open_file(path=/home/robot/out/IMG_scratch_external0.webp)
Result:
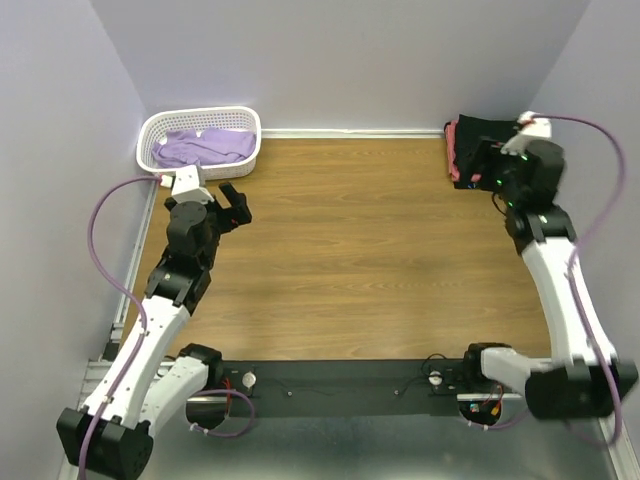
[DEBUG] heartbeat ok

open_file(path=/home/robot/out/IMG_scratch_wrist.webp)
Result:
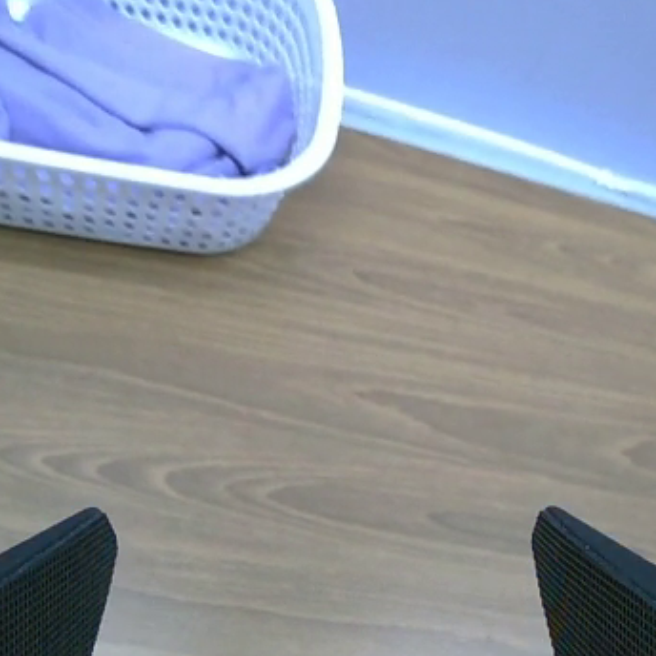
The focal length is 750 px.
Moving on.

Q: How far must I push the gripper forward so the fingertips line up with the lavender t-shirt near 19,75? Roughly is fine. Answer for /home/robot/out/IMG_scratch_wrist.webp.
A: ~379 millimetres
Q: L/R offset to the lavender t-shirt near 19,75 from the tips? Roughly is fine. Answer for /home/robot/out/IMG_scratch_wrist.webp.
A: 197 millimetres to the left
